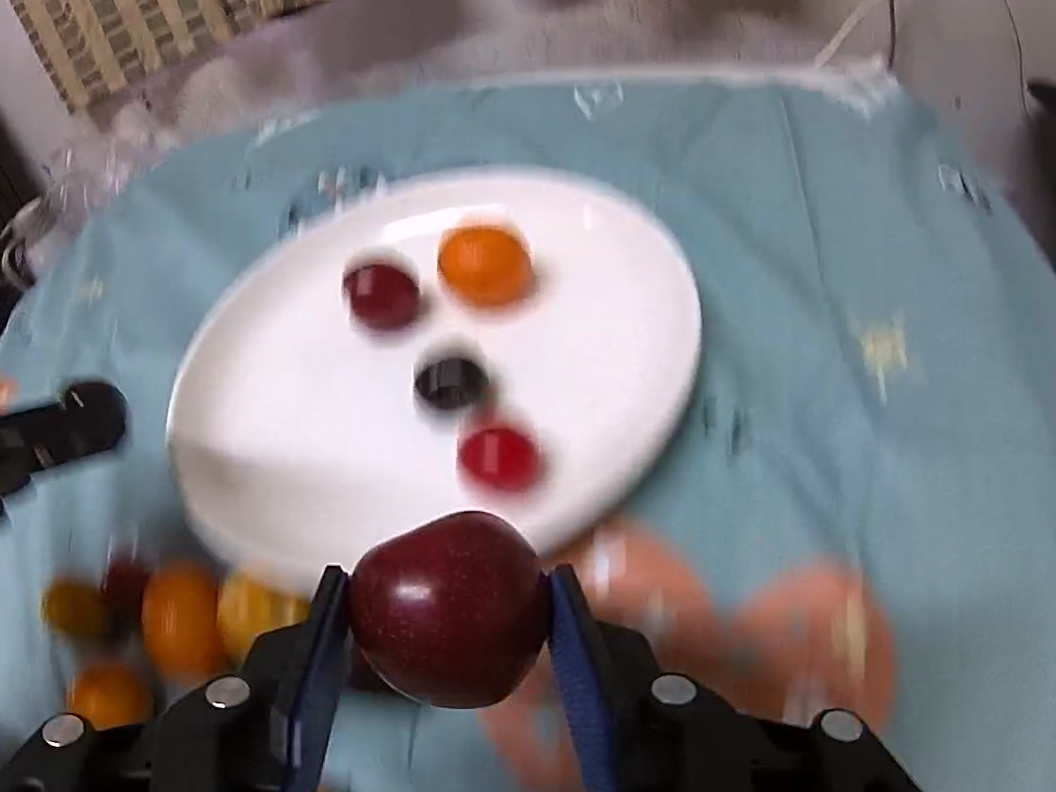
the dark fruit at <452, 600> width, estimated: 3.8 centimeters
which farther the white plate at <306, 455> or the dark fruit at <452, 600>: the white plate
